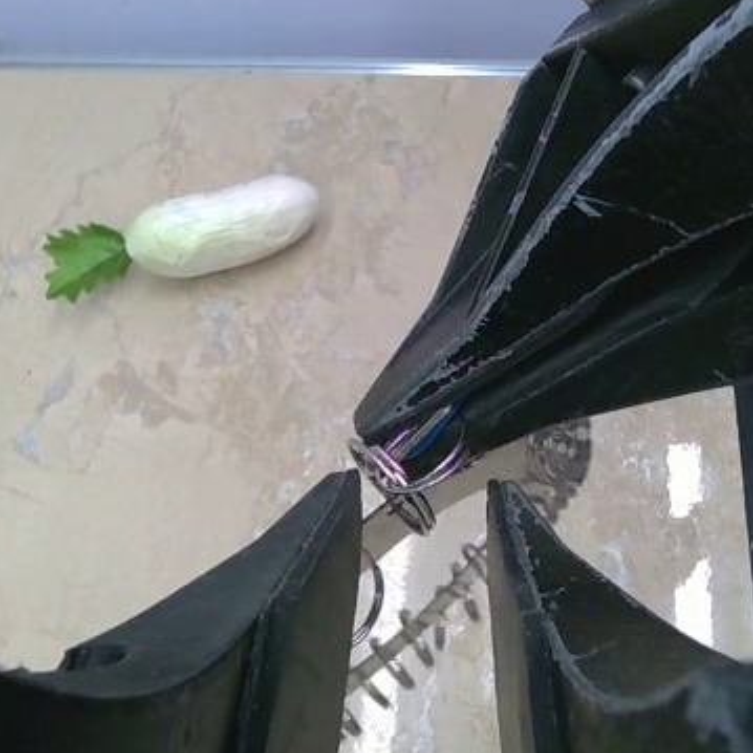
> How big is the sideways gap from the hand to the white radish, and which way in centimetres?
left by 16.1
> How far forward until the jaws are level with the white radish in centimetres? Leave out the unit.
33.6
